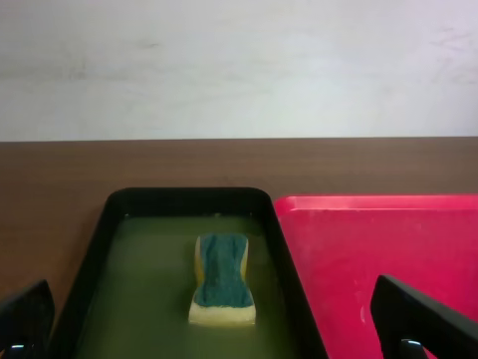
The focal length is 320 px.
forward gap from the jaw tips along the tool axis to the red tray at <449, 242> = 9.3in
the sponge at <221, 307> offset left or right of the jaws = 0.2in right
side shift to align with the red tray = 10.9in right
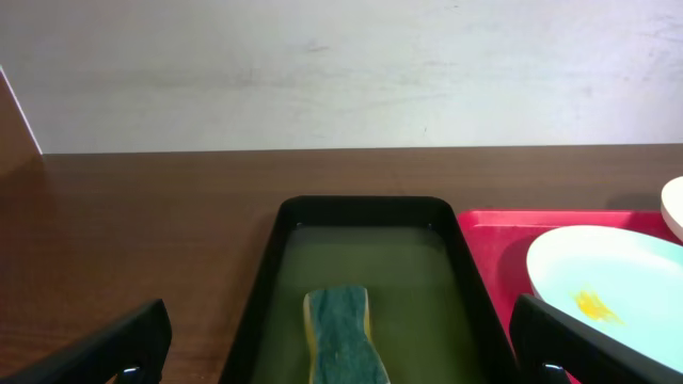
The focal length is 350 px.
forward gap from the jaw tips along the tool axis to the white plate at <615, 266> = 8.1in
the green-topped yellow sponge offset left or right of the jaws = 0.1in right
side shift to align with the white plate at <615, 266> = 10.8in right
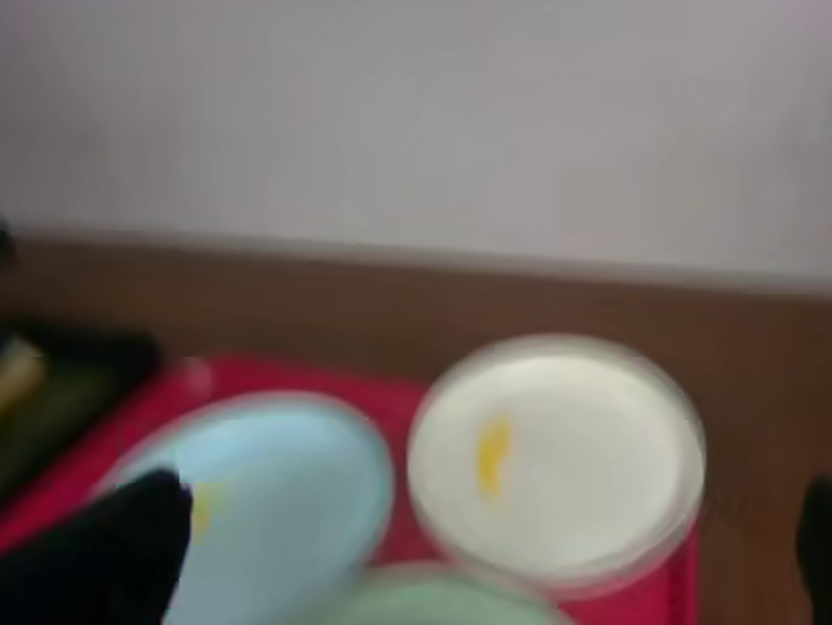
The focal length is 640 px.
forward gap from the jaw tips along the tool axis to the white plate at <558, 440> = 11.0in
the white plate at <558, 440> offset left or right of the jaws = 1.8in right
